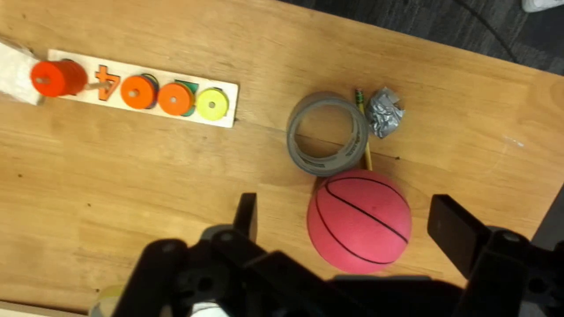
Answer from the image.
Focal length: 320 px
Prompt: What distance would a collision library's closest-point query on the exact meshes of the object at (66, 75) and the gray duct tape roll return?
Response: 6.8 centimeters

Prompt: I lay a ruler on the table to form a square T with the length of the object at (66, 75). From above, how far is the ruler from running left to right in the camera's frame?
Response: 84°

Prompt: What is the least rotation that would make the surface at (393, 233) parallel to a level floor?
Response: 25°

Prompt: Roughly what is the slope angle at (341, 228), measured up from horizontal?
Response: 31°

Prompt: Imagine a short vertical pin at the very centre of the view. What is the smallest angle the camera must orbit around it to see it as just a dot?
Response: 17°

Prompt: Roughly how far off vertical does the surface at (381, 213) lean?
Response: 56°

